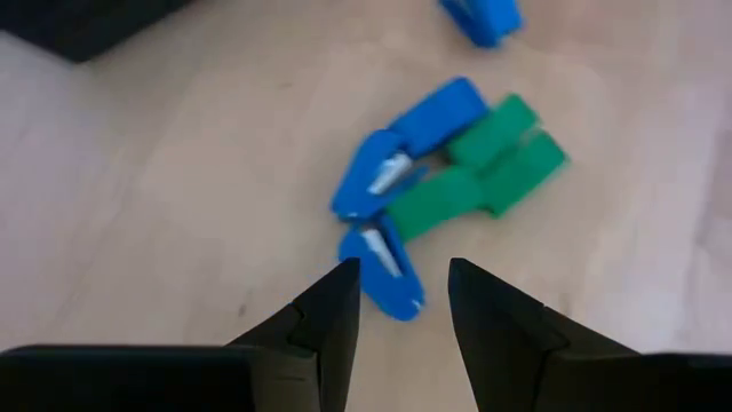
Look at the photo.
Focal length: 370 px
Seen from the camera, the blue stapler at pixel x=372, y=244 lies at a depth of 142 millimeters.
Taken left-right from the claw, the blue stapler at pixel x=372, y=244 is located 9 millimeters to the left.
